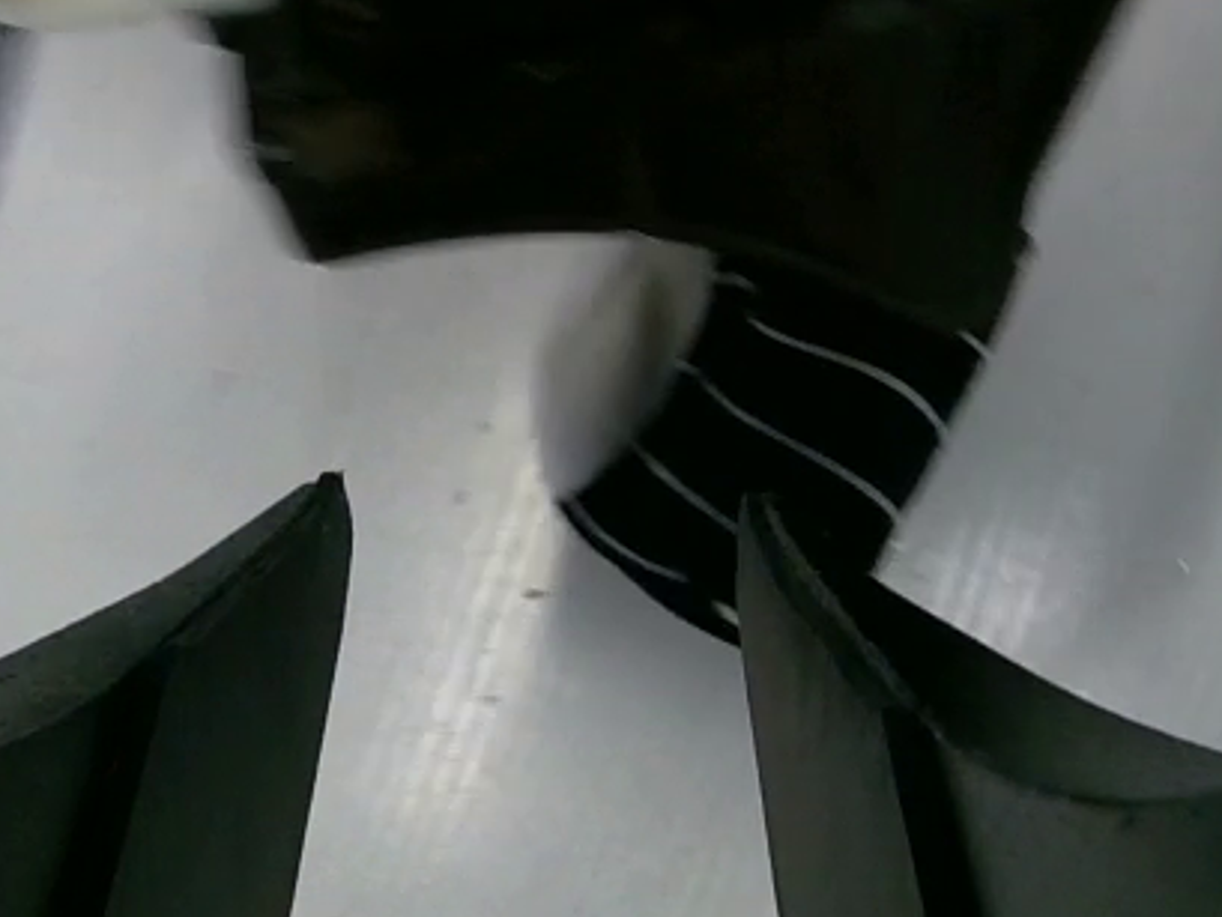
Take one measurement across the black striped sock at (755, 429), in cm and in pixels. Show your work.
Physical size ≈ 4.5 cm
Endpoints: (676, 378), (894, 520)
Size in pixels = √((894 − 676)² + (520 − 378)²) = 260 px
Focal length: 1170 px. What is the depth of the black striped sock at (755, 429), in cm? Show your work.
Depth = focal length × physical size ÷ size in pixels = 1170 × 4.5 ÷ 260 = 20.2 cm
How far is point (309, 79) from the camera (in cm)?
11.6
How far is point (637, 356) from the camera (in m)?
0.225
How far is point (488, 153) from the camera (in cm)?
12.7
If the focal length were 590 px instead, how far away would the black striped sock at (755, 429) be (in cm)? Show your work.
Depth = focal length × physical size ÷ size in pixels = 590 × 4.5 ÷ 260 = 10.2 cm
